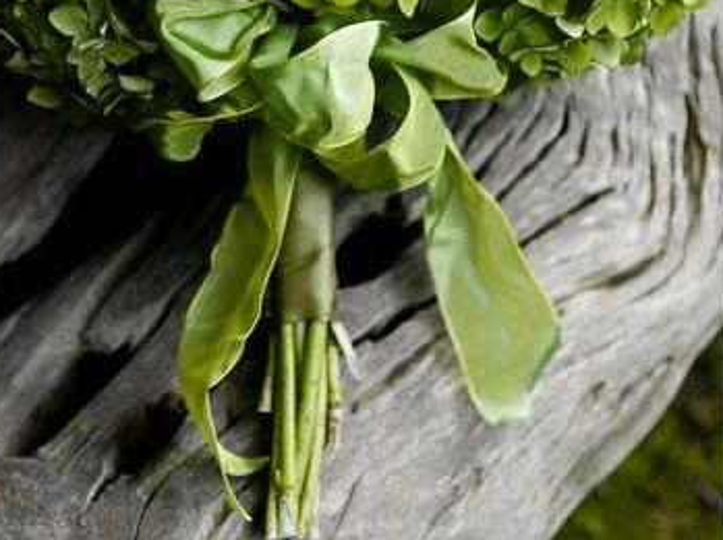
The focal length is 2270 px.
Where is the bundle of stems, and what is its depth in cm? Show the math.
Position in the image: (301, 358)
Endpoints: (293, 536), (313, 164)
Size in the image = √((313 - 293)² + (536 - 164)²) = 373 px
Actual size ≈ 12.6 cm
Distance from the camera = focal length · actual size / size in the image = 2270 · 12.6 / 373 = 76.7 cm
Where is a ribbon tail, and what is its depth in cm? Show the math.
Position in the image: (237, 292)
Endpoints: (228, 503), (270, 131)
Size in the image = √((270 - 228)² + (503 - 131)²) = 374 px
Actual size ≈ 12.5 cm
Distance from the camera = focal length · actual size / size in the image = 2270 · 12.5 / 374 = 75.9 cm
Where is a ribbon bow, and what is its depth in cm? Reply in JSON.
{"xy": [338, 135], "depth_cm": 72.5}
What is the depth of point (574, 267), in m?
0.83
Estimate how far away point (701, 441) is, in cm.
110.6
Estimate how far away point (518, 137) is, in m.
0.85
